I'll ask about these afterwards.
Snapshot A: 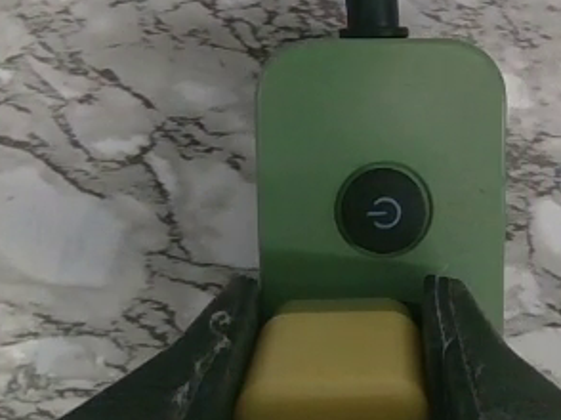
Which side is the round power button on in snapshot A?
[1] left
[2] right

2

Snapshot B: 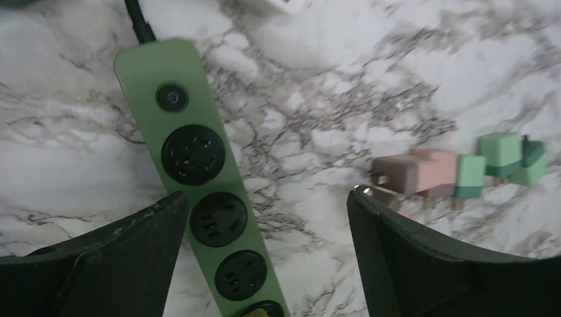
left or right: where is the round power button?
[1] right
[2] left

2

